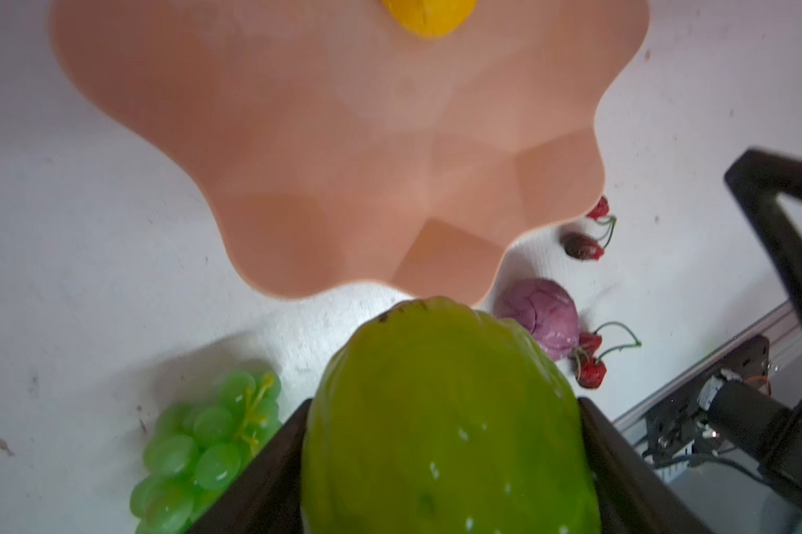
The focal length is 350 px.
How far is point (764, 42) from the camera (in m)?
0.34
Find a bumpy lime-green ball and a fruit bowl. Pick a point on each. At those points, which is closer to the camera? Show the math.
Bumpy lime-green ball: pixel (443, 445), depth ~ 6.2 cm
Fruit bowl: pixel (374, 151), depth ~ 20.9 cm
Comparison: 6.2 < 20.9
Closer to the camera: bumpy lime-green ball
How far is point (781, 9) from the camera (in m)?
0.33
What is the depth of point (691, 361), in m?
0.39
